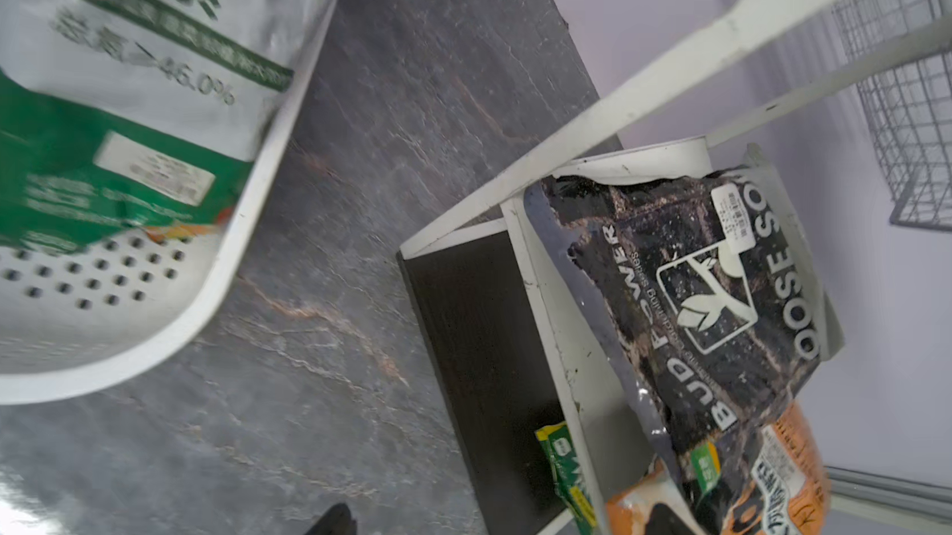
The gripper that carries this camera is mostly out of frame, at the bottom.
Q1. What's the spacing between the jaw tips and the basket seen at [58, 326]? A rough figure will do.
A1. 11 in

